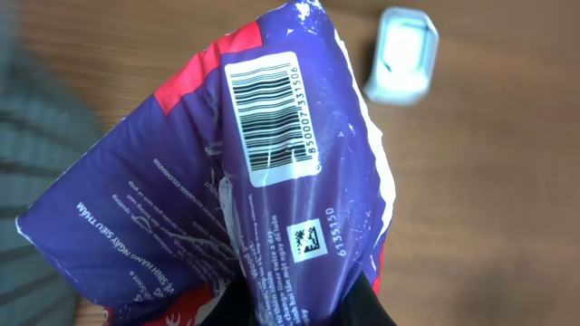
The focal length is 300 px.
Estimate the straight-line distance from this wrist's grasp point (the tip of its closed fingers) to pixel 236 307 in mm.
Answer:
35

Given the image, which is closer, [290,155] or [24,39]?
[290,155]

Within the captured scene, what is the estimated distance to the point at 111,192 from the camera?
88 millimetres

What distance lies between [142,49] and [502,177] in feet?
2.234

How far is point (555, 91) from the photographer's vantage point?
0.600m

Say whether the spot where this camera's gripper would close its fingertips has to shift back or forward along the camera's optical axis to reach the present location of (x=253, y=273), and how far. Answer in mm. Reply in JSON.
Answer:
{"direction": "back", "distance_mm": 34}

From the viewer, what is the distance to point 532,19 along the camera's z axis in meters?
0.609

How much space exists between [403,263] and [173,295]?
0.474m

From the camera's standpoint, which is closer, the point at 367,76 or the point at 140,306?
the point at 140,306

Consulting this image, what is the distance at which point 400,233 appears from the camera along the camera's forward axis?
504 millimetres

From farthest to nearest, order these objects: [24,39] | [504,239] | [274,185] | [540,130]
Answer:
1. [540,130]
2. [504,239]
3. [24,39]
4. [274,185]

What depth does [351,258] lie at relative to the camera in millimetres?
61

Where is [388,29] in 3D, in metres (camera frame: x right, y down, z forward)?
(0.153, -0.212, 0.459)

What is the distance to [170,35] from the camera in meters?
0.487

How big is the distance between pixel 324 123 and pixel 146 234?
6.9cm

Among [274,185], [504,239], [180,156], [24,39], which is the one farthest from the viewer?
[504,239]

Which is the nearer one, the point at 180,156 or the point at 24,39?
the point at 180,156

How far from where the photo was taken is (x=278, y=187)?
6.3cm

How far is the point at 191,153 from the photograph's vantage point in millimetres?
86

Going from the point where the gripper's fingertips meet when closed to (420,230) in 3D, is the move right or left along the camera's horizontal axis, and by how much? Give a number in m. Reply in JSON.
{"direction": "right", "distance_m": 0.226}

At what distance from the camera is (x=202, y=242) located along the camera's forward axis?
0.098 metres

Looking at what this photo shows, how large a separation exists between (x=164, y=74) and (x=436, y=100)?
19.13 inches

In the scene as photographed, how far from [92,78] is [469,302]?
729mm

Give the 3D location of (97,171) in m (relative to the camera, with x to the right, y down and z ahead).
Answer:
(-0.058, 0.002, 0.087)

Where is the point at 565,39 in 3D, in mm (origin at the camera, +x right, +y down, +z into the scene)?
(584, -265, 620)

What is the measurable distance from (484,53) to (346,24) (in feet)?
0.952

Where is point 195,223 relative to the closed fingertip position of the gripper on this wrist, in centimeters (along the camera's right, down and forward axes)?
(-3.0, -1.5, 0.0)
